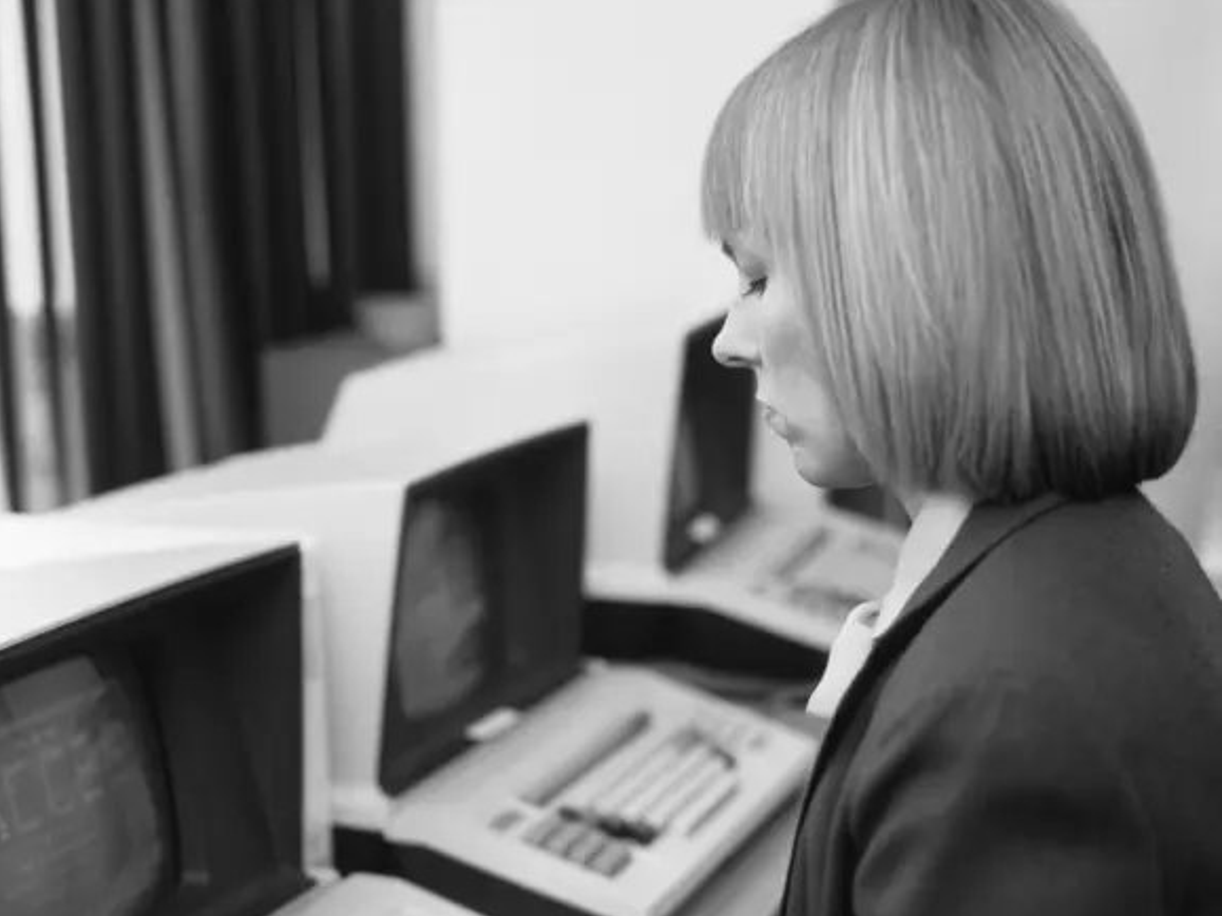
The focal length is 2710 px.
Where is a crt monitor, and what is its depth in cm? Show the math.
Position in the image: (482, 596)
Endpoints: (402, 790), (545, 435)
Apparent size = √((545 − 402)² + (790 − 435)²) = 383 px
Actual size ≈ 31.3 cm
Depth = focal length × actual size / apparent size = 2710 × 31.3 / 383 = 221.5 cm
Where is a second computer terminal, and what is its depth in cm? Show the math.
Position in the image: (490, 684)
Endpoints: (243, 456), (705, 881)
Apparent size = √((705 − 243)² + (881 − 456)²) = 628 px
Actual size ≈ 47.9 cm
Depth = focal length × actual size / apparent size = 2710 × 47.9 / 628 = 206.7 cm
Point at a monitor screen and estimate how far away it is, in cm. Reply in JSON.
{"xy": [96, 824], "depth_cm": 171.5}
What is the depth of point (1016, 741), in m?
1.292
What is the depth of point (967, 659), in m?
1.317
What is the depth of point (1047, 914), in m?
1.287
